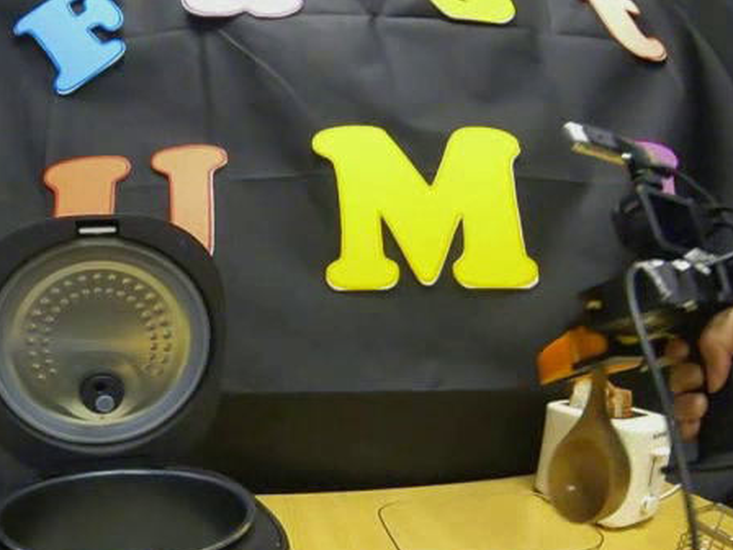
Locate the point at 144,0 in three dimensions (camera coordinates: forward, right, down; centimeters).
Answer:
(85.2, -35.0, -65.1)

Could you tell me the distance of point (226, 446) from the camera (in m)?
0.731

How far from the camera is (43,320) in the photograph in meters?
0.349

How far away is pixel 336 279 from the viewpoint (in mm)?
780

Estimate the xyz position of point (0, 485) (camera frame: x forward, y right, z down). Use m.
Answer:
(0.648, -0.605, 0.401)

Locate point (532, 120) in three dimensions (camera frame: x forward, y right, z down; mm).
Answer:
(811, 301, -295)

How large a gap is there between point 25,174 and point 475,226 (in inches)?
29.70

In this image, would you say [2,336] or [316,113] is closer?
[2,336]

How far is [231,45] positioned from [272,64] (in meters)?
0.096

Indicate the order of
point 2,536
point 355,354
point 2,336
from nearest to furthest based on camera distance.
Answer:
point 2,536
point 2,336
point 355,354

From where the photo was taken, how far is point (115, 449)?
0.369 meters

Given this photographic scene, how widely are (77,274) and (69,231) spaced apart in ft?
0.137

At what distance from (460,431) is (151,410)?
1.773ft

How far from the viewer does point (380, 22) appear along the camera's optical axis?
84.1 cm

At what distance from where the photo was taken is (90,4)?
0.842m

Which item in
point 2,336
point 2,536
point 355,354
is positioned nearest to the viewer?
point 2,536

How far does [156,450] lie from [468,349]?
1.702 ft

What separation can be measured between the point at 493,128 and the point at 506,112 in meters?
0.049

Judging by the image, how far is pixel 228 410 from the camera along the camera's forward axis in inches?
28.76

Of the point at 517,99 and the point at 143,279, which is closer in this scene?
the point at 143,279

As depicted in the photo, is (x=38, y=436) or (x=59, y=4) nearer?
(x=38, y=436)

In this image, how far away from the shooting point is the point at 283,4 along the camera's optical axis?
2.774ft

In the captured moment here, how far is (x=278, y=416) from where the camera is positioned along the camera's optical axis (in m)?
0.744
